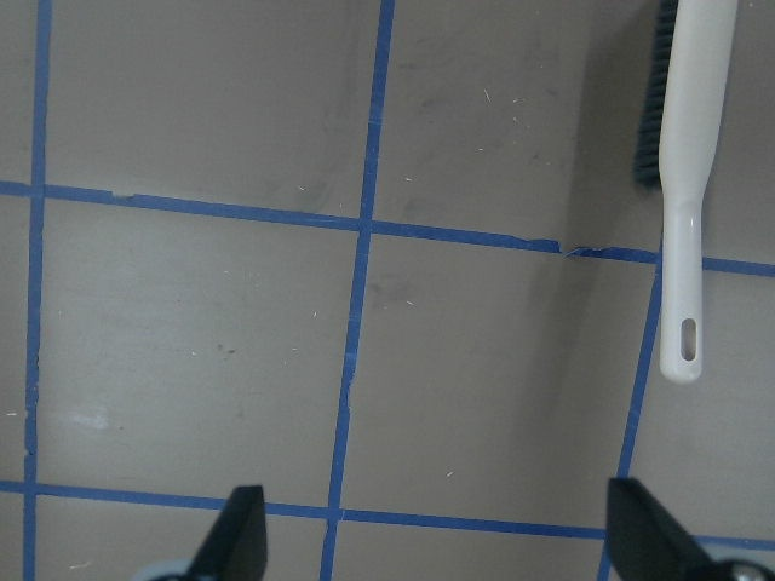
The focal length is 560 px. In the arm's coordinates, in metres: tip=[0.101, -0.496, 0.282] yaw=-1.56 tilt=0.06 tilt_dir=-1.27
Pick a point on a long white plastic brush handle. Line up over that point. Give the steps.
Long white plastic brush handle: pixel (704, 33)
Spot straight below the gripper: (388, 334)
Offset right in the picture ≈ 0.206 m
Offset up in the picture ≈ 0.203 m
Picture right, in the arm's axes = (cos(yaw), sin(yaw)) = (cos(-1.56), sin(-1.56)) = (0.011, -1.000)
Picture up, in the arm's axes = (-sin(yaw), cos(yaw)) = (1.000, 0.011)
Move = offset right × picture right + offset up × picture up = 0.206 × (0.011, -1.000) + 0.203 × (1.000, 0.011) = (0.205, -0.204) m
Goal = tip + move = (0.101, -0.496) + (0.205, -0.204) = (0.306, -0.700) m
Length of the move = √(0.205² + (-0.204)²) = 0.289 m
Already lined up (within 0.02 m)? 0.289 ≥ 0.02, so no
